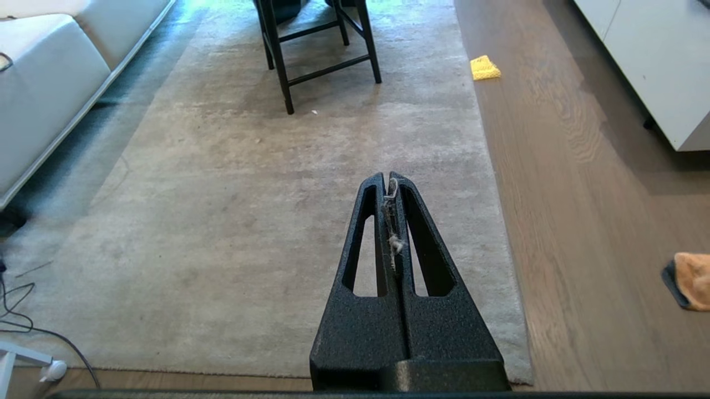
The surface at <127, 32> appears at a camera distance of 169.7 centimetres.
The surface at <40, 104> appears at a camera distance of 128.4 centimetres.
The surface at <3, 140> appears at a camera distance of 116.8 centimetres.
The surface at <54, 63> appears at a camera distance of 133.6 centimetres.
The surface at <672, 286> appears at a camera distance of 88.5 centimetres.
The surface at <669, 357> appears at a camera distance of 80.0 centimetres.
